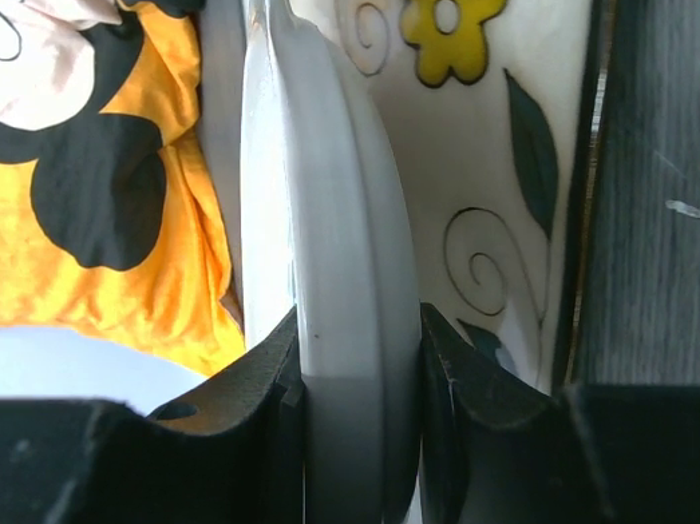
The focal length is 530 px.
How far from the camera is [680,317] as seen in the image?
4.75 inches

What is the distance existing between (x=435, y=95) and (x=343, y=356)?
100 mm

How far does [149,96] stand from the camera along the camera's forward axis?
40.7 centimetres

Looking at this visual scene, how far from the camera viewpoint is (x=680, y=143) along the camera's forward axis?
0.362ft

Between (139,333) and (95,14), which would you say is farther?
(139,333)

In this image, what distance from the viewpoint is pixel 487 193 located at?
15.3 centimetres

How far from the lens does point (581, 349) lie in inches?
5.94

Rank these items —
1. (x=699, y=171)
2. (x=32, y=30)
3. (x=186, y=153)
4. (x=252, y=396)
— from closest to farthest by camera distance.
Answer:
(x=252, y=396), (x=699, y=171), (x=32, y=30), (x=186, y=153)

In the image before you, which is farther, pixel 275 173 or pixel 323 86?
pixel 275 173

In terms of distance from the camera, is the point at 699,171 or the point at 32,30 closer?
the point at 699,171

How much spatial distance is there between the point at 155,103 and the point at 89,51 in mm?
58

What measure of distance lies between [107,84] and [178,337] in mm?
265

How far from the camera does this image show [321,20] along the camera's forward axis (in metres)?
0.207

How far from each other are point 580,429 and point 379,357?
0.213 feet

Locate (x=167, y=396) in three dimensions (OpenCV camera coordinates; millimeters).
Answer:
(-250, 184, 739)

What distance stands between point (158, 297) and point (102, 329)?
0.094 meters

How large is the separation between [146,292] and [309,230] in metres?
0.441

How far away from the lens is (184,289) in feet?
1.694

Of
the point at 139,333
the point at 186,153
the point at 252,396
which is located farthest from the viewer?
the point at 139,333

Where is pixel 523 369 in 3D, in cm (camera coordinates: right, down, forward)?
(5.1, 3.2, 15.3)

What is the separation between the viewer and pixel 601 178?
13.0cm

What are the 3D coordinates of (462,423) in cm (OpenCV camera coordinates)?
(1.5, 2.1, 6.8)

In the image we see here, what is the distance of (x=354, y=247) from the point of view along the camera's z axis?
101mm
